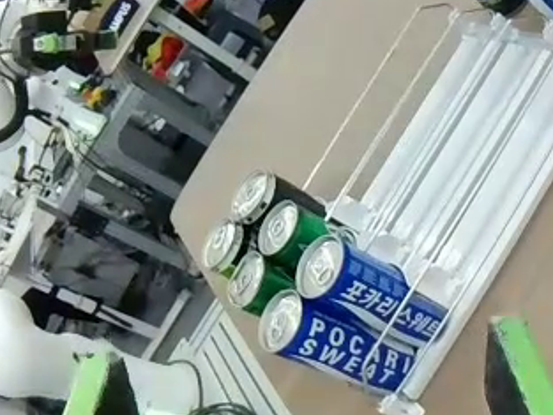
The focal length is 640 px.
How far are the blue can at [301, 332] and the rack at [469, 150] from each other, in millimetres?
261mm
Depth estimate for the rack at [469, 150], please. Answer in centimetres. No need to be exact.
62cm
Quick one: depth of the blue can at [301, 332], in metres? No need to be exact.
0.47m
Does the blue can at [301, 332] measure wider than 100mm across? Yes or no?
no
